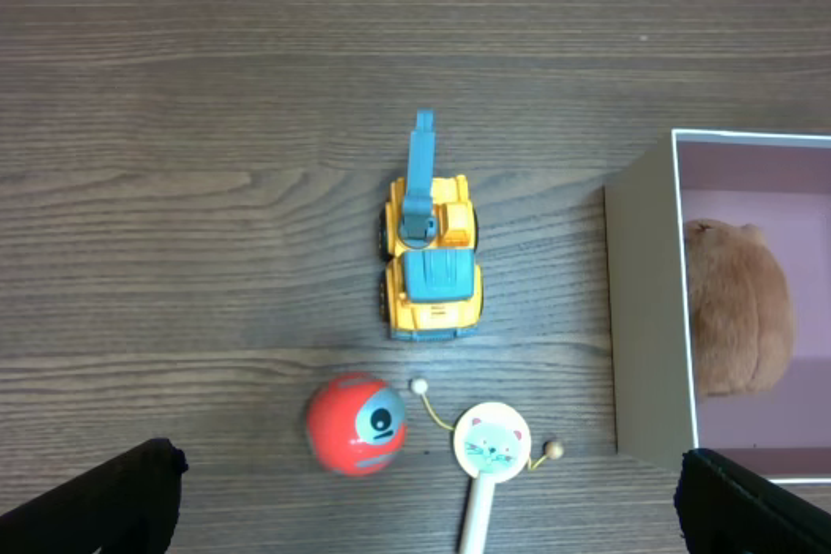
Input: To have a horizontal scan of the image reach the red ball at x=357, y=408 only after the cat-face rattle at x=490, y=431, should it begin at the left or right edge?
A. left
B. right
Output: B.
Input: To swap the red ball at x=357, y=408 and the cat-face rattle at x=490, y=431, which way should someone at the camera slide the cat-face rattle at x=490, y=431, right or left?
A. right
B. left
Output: B.
